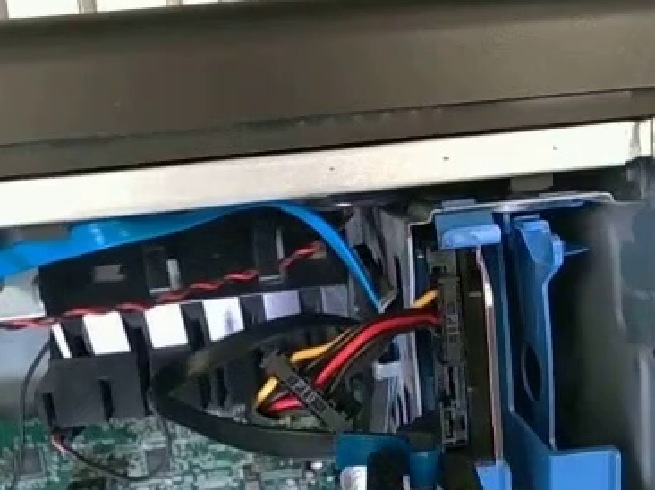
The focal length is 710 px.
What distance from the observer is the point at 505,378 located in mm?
237

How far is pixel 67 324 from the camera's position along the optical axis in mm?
247

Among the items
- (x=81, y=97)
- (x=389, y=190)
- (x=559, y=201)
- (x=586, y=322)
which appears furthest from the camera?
(x=586, y=322)

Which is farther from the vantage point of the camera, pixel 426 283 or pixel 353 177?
pixel 426 283

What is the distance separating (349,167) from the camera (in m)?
0.173

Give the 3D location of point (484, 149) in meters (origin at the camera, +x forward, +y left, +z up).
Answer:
(0.175, -0.039, 0.024)

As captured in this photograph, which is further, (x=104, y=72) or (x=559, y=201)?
(x=559, y=201)

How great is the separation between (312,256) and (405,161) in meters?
0.078

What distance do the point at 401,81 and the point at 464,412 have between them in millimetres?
96

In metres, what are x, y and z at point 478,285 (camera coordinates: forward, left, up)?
(0.198, -0.043, -0.012)

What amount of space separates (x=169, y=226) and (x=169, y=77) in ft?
0.126

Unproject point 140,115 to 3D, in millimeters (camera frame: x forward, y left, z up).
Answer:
(168, 43, 30)

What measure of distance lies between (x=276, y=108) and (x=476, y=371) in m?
0.093

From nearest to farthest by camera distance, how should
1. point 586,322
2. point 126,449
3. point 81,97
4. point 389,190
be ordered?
point 81,97
point 389,190
point 586,322
point 126,449

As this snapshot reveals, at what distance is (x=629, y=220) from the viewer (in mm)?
213

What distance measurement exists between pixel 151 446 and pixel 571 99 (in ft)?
0.835

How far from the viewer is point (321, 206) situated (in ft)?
0.691

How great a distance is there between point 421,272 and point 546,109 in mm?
58

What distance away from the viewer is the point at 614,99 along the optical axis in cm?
17.5

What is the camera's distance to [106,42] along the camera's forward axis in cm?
16.9

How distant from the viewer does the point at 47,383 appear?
0.252 metres

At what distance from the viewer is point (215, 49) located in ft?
0.555

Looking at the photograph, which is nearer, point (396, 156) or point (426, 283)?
point (396, 156)
